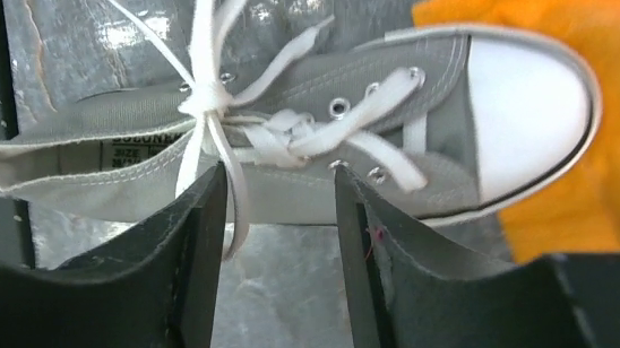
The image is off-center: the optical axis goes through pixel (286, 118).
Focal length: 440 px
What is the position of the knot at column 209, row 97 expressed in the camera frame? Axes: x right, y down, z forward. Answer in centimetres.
-2.6, -0.7, 14.9
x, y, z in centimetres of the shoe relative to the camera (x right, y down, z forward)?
7.0, 0.0, 17.9
